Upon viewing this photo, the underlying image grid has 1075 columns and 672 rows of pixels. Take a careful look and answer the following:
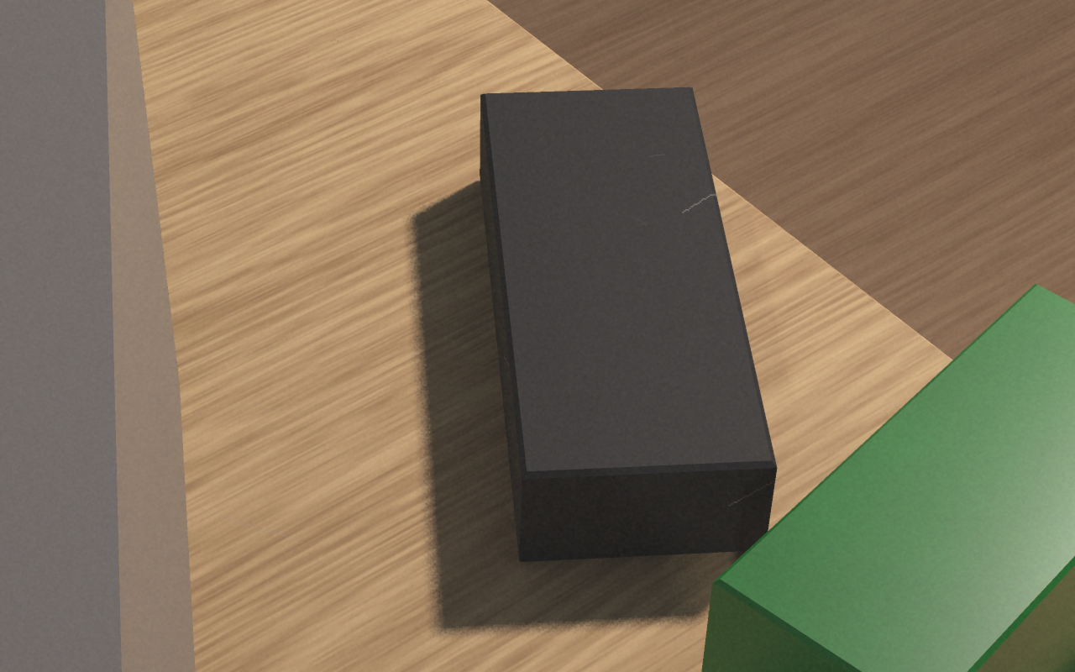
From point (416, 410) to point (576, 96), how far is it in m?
0.068

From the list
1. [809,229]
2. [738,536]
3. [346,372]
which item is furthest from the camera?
[809,229]

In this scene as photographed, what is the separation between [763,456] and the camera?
329mm

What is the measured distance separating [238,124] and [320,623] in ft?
0.401

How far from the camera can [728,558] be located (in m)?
0.341

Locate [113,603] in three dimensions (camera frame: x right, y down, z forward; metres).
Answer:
(-0.034, 0.022, 0.177)

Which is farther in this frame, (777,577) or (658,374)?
(658,374)

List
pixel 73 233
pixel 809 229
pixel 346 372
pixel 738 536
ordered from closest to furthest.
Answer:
pixel 73 233, pixel 738 536, pixel 346 372, pixel 809 229

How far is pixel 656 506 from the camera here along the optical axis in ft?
1.089

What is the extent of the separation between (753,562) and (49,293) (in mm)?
118

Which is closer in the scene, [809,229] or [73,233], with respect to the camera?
[73,233]

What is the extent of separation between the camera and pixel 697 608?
333 mm

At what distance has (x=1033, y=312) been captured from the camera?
1.070ft

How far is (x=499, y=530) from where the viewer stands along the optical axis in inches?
13.53

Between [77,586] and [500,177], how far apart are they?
0.669 ft

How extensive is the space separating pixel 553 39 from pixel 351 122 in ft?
4.815

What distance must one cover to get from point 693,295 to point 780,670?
8.4cm

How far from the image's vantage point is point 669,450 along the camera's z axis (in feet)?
1.079

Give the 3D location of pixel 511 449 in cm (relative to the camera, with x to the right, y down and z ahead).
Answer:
(-0.4, 1.8, 34.7)

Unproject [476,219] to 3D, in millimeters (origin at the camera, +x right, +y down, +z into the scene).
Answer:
(-11, -21, 398)

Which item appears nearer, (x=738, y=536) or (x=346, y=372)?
(x=738, y=536)

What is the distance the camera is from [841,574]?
0.288 m

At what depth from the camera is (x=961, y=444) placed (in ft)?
1.004
